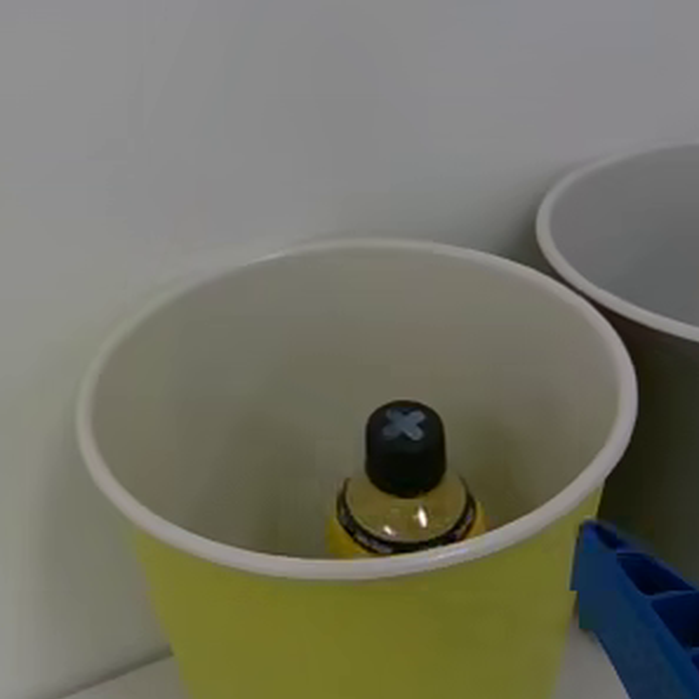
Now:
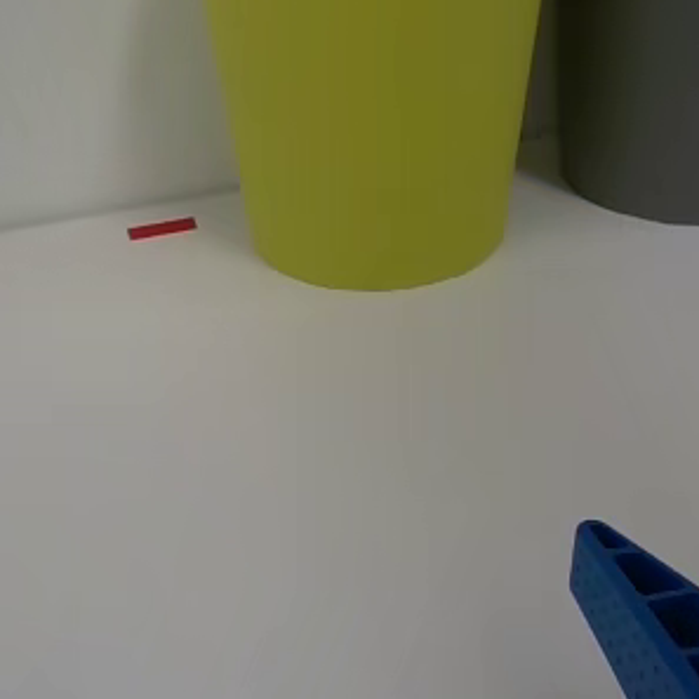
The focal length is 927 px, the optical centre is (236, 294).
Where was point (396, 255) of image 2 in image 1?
out of view
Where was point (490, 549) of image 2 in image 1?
out of view
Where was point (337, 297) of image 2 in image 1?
out of view
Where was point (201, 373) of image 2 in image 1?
out of view
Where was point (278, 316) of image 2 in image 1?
out of view
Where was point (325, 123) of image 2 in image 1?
out of view
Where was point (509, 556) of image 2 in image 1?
out of view
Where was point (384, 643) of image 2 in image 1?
out of view
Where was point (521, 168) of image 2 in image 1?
hidden
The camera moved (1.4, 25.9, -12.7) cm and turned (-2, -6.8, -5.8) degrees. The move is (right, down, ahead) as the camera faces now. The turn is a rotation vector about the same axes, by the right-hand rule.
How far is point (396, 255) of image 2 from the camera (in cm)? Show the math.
Match in image 1: out of view, so can't triangulate
Estimated depth ≈ 51.2 cm
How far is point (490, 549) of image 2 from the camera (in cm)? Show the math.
Match in image 1: out of view, so can't triangulate
Estimated depth ≈ 35.3 cm
